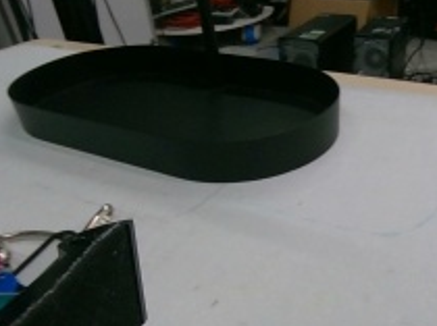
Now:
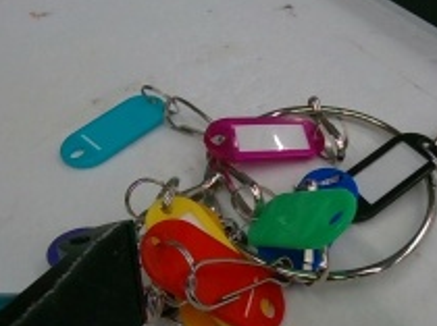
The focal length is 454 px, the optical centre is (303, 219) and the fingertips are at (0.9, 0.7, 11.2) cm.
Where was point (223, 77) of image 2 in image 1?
out of view
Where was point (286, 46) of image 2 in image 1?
out of view
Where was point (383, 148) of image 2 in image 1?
[42, 247]
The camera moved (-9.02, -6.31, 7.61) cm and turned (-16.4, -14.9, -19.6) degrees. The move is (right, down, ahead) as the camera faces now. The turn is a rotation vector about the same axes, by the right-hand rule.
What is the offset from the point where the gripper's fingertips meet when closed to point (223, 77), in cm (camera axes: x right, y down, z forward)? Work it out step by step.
Match in image 1: out of view, so can't triangulate
Estimated depth ≈ 21.4 cm
Right of the camera = (x - centre x) · depth / focal length = (223 - 303) · 21.4 / 454 = -3.8 cm
Down from the camera = (y - centre y) · depth / focal length = (77 - 219) · 21.4 / 454 = -6.7 cm
From the fingertips = (right, down, depth) - fingertips = (-3.8, -6.7, 21.4) - (0.9, 0.7, 11.2) = (-4.7, -7.4, 10.2) cm
If I closed now, would that point be between the fingertips? no
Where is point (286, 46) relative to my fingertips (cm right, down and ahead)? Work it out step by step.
Match in image 1: out of view, so can't triangulate
Estimated depth ≈ 23.1 cm
Right of the camera = (x - centre x) · depth / focal length = (286 - 303) · 23.1 / 454 = -0.9 cm
Down from the camera = (y - centre y) · depth / focal length = (46 - 219) · 23.1 / 454 = -8.8 cm
From the fingertips = (right, down, depth) - fingertips = (-0.9, -8.8, 23.1) - (0.9, 0.7, 11.2) = (-1.8, -9.5, 11.9) cm
If I closed now, would that point be between the fingertips? no
